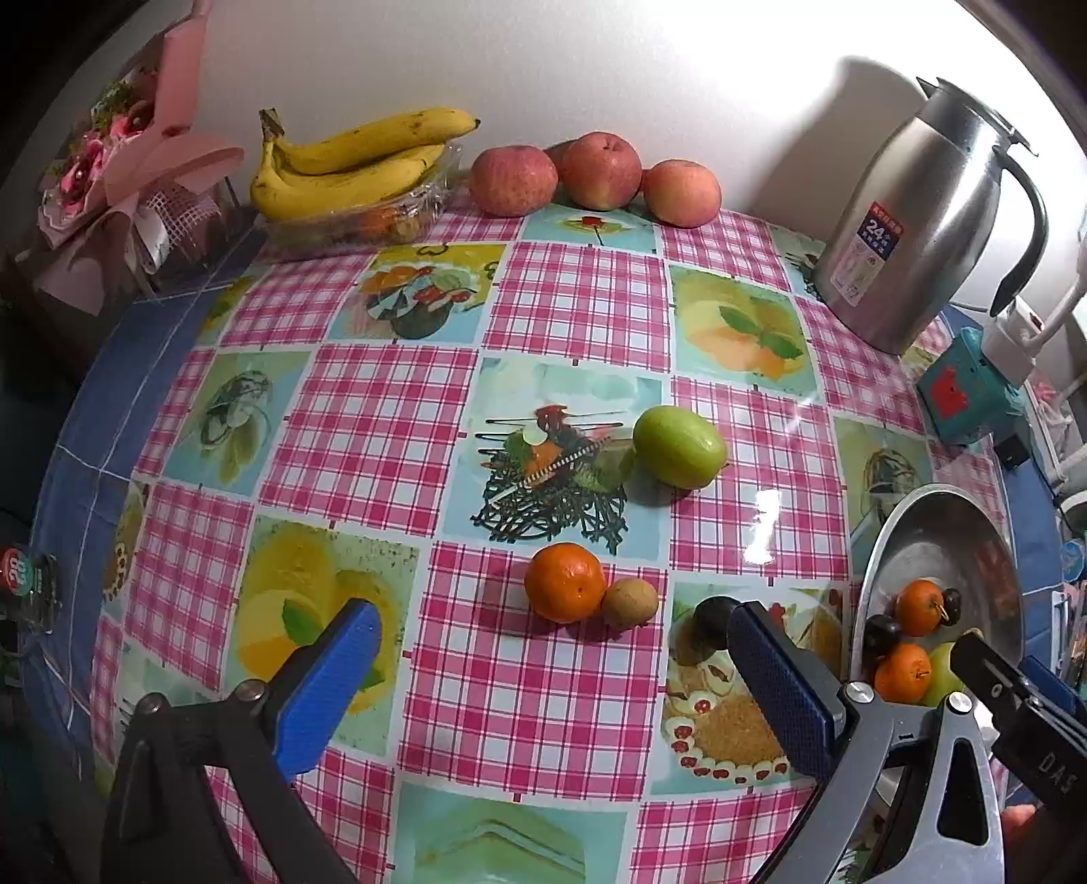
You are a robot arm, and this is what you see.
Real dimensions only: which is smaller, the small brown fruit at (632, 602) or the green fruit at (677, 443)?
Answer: small brown fruit
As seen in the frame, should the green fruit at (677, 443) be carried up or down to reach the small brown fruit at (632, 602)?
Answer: down
